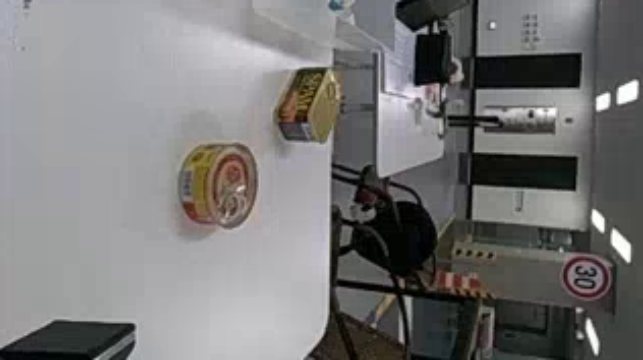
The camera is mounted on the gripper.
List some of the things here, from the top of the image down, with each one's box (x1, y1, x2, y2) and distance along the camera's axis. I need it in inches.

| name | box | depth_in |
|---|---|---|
| white desk | [338, 51, 446, 177] | 60.8 |
| yellow round tin can | [179, 144, 258, 228] | 14.9 |
| speed limit sign | [562, 254, 612, 301] | 175.1 |

